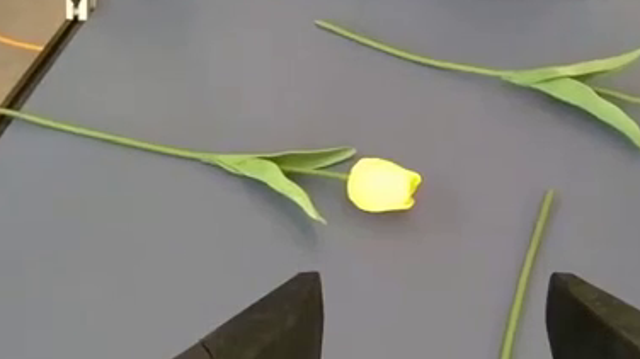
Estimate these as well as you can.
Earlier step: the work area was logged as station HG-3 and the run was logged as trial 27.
(1) Now determine: the thin green stem seen at (x=509, y=342) or the spot at (x=577, y=24), which is farther from the camera?
Solution: The spot at (x=577, y=24)
(2) Need depth of the spot at (x=433, y=351) from the camera. In inches, please.
Solution: About 11.5 inches
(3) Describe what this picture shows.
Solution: A yellow artificial-looking tulip lies on a grey surface with other green stems and leaves around it, and two dark gripper jaws show at the bottom edge.
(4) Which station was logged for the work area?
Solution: Station HG-3
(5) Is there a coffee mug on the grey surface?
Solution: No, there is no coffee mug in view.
(6) how far between the thin green stem seen at (x=509, y=342) and the spot at (x=577, y=24)
In inches, please.
Solution: About 11.7 inches
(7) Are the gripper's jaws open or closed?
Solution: The gripper is open, with a clear gap between its two dark jaws.
(8) Does the spot at (x=174, y=284) sit beyond the 6 inches mark from the camera?
Solution: Yes
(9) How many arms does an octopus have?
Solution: Eight arms
